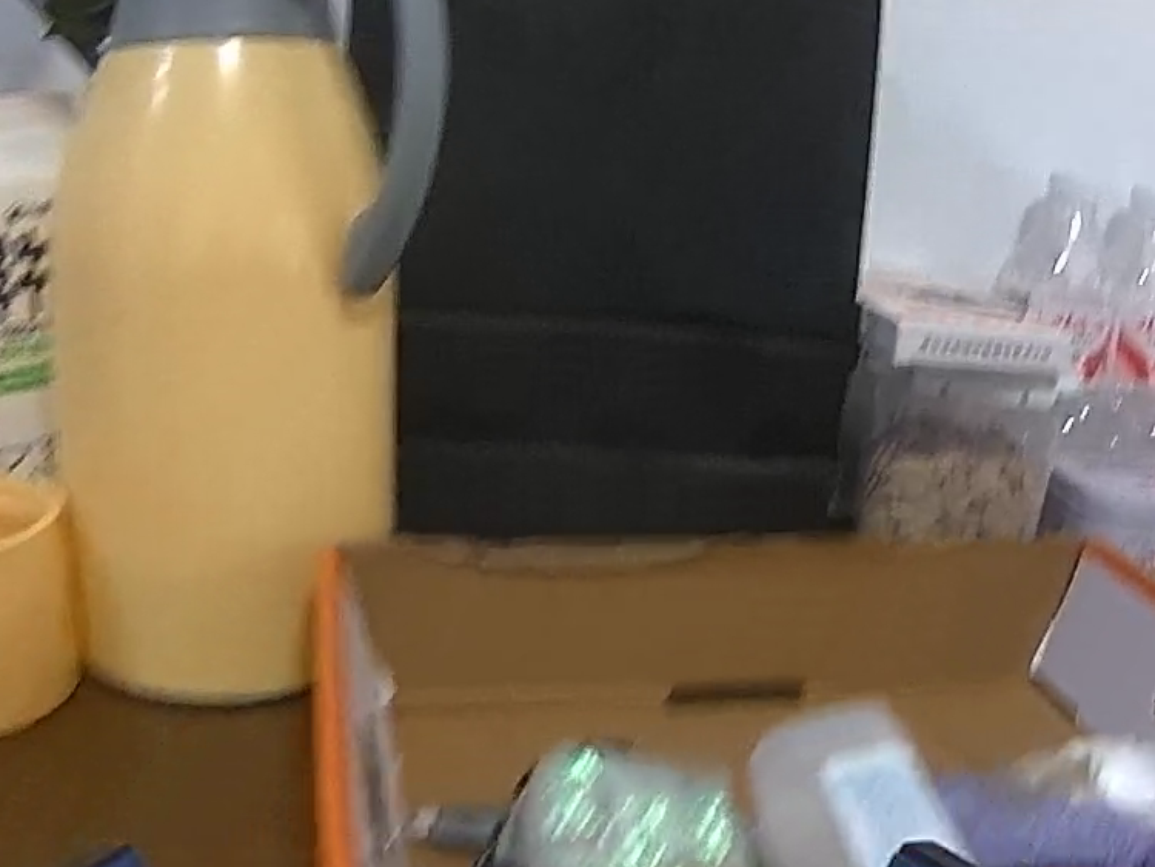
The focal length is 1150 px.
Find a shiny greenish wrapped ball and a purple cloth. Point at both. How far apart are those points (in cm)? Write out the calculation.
Shiny greenish wrapped ball: pixel (635, 850), depth: about 29.0 cm
Purple cloth: pixel (1112, 843), depth: about 27.6 cm
Gap across the image: about 13.1 cm
Depth gap = 29.0 - 27.6 = 1.4 cm
Distance = sqrt(gap across the image^2 + depth gap^2) = sqrt(13.1^2 + 1.4^2) = 13.2 cm
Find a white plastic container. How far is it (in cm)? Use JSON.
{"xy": [836, 818], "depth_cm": 26.9}
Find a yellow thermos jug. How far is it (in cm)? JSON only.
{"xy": [220, 313], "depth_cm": 39.1}
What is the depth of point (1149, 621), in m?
0.422
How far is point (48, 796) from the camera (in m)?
0.377
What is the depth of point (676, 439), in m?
0.569
